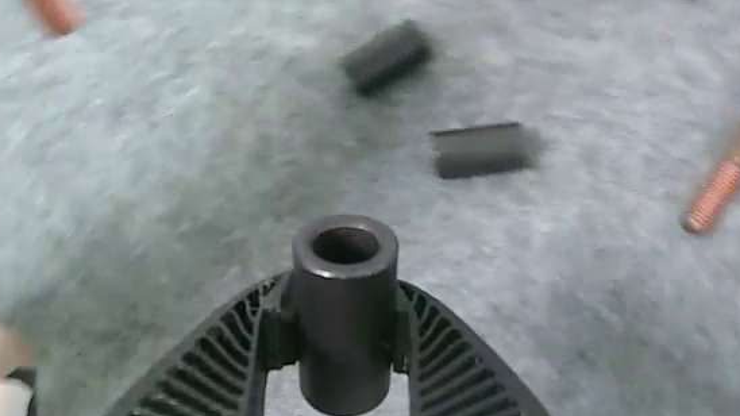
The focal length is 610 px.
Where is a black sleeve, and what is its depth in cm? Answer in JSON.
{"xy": [343, 322], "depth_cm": 11.1}
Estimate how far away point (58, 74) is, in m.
0.282
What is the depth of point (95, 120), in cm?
27.0
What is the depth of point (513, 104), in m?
0.241
